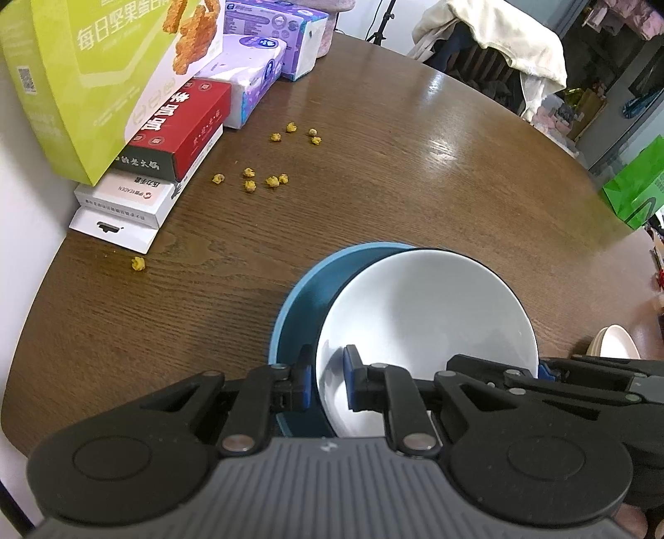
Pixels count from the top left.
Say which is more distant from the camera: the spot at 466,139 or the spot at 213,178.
The spot at 466,139.
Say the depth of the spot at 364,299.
Roughly 15.5 cm.
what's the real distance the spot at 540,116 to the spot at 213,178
Roughly 373.2 cm.
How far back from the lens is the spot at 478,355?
Roughly 16.4 cm.
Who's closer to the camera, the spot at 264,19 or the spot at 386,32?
The spot at 264,19.
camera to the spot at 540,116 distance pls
Roughly 251.2 cm.
